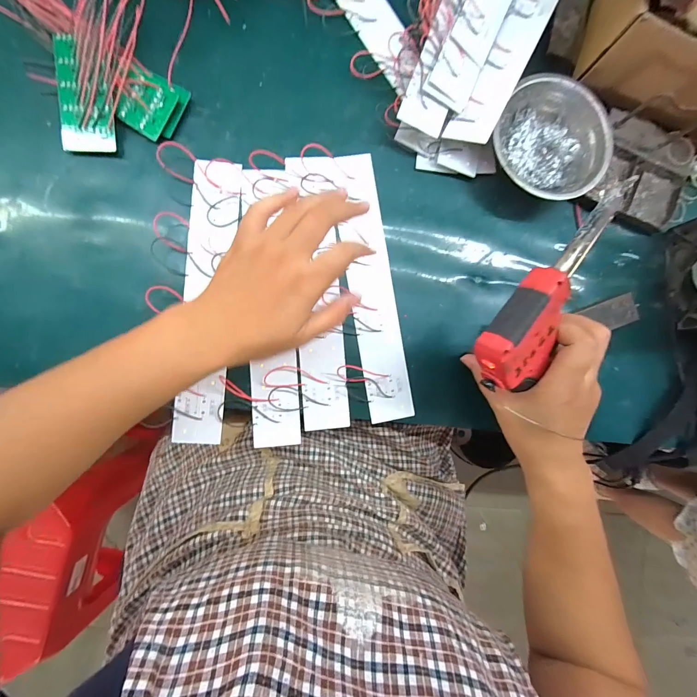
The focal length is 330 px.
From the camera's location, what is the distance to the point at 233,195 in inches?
13.26

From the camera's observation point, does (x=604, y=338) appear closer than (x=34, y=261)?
Yes

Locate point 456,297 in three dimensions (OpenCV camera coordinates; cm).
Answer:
(11.8, -5.6, 36.6)

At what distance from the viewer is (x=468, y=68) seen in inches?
13.28

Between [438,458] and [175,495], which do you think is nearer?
[175,495]

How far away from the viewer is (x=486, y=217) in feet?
1.213

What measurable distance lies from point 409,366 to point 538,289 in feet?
0.483

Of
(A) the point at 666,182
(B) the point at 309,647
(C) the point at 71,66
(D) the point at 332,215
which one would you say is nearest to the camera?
(B) the point at 309,647

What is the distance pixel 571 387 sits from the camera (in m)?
0.260

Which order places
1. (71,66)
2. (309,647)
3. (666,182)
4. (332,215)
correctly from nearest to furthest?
(309,647)
(332,215)
(71,66)
(666,182)

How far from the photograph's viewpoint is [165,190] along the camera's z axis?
0.331 metres

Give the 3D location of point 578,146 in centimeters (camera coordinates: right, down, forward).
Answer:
(25.3, -22.2, 36.7)

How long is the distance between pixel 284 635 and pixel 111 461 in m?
0.618

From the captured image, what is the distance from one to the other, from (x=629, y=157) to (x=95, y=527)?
3.145 feet

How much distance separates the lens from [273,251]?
243mm

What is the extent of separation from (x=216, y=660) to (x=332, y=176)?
0.377 m

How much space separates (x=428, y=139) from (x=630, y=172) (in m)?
0.233

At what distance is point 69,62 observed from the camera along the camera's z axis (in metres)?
0.308

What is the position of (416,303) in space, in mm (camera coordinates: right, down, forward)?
(72, -48, 357)

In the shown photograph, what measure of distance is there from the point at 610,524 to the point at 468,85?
166.7cm

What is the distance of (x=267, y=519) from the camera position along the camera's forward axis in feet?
1.016

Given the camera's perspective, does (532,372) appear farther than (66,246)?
No

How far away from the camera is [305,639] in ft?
0.594
